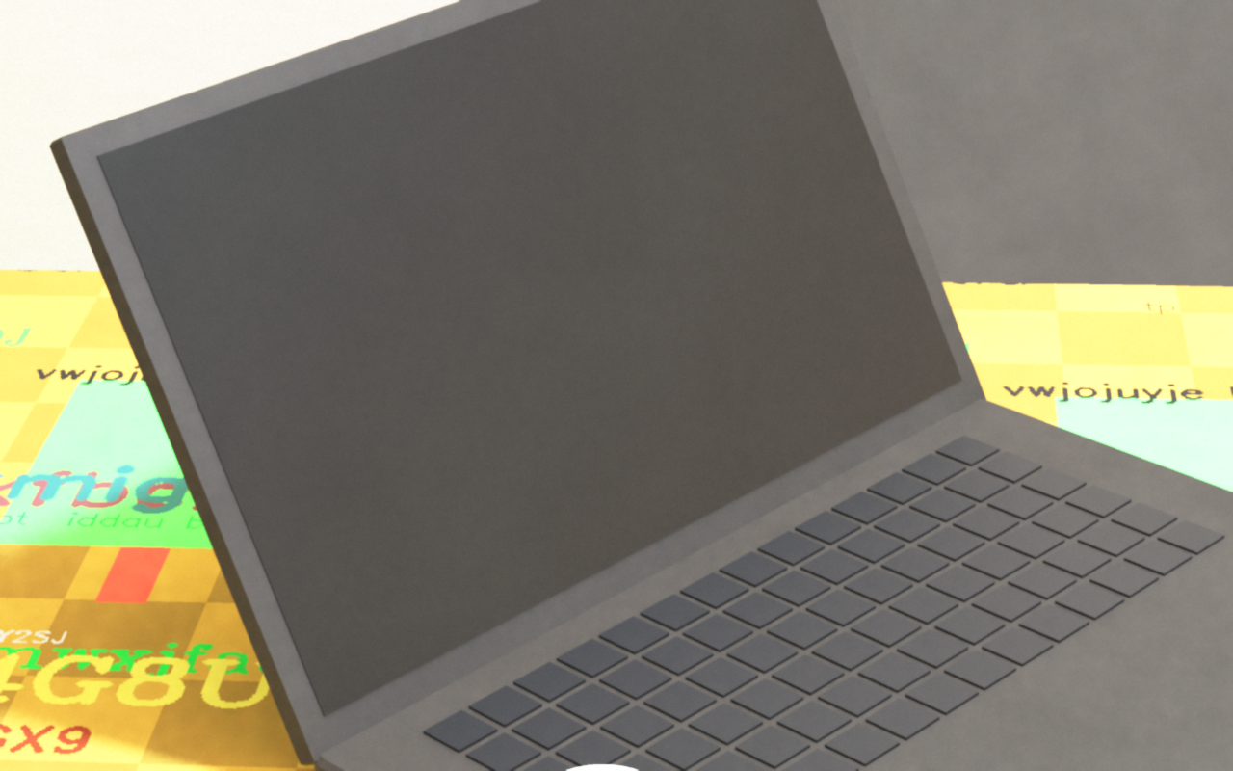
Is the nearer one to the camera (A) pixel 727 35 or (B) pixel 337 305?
(B) pixel 337 305

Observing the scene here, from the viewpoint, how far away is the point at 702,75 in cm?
104.9

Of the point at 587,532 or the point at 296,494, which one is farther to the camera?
the point at 587,532

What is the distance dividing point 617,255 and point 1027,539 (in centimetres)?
16.7

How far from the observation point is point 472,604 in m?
0.949

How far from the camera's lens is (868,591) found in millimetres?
982

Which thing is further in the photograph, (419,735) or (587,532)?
(587,532)

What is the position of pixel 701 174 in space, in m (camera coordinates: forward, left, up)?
(1.041, -0.030, 0.073)

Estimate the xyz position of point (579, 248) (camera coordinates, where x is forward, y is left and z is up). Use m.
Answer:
(1.001, 0.012, 0.046)

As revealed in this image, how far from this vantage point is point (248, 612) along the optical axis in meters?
0.901

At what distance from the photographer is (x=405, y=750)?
905mm

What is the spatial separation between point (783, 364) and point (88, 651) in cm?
25.8

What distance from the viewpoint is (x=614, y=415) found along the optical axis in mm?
998

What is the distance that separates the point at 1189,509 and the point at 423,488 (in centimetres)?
27.0

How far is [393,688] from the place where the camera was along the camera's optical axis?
0.925m

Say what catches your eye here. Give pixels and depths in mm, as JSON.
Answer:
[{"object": "laptop", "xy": [629, 416], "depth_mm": 1002}]

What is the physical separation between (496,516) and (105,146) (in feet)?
0.567

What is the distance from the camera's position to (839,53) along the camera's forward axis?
1.094 metres
